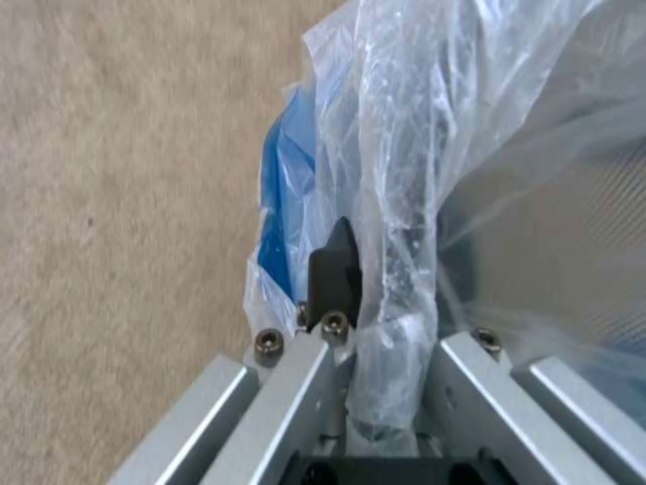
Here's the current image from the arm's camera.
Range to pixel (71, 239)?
354 mm
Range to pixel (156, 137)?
377 mm
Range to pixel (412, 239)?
97 mm
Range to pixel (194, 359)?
338 mm
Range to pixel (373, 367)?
94 mm
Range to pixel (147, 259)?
354 mm
